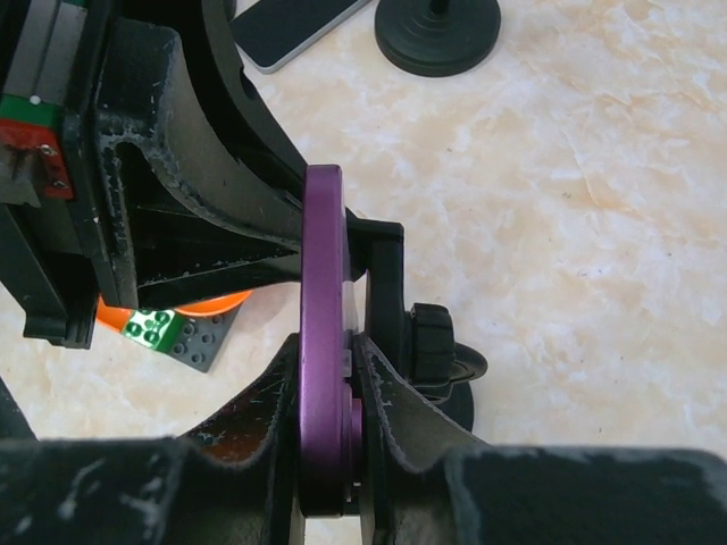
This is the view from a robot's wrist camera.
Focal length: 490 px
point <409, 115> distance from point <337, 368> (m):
0.38
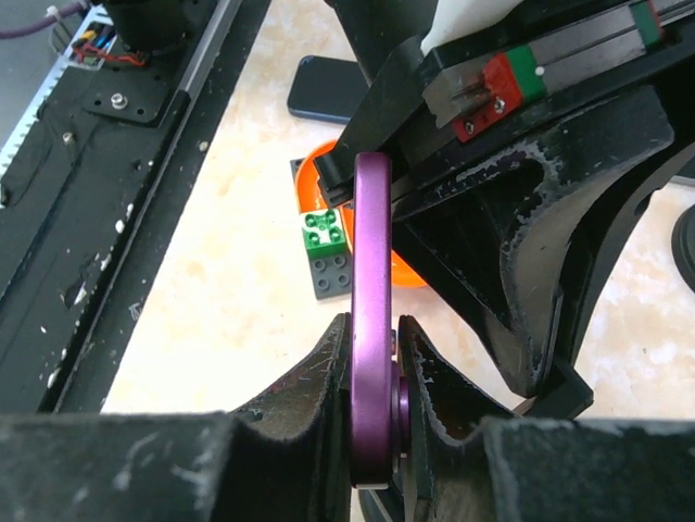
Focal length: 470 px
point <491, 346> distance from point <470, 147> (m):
0.10
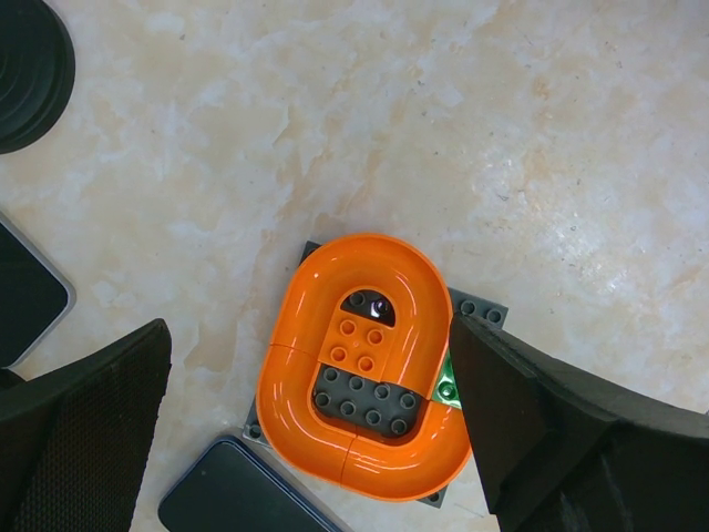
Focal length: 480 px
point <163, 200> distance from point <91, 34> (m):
0.12
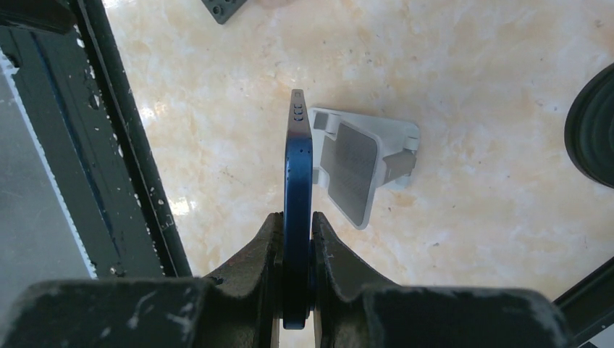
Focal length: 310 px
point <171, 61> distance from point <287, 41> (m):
0.13
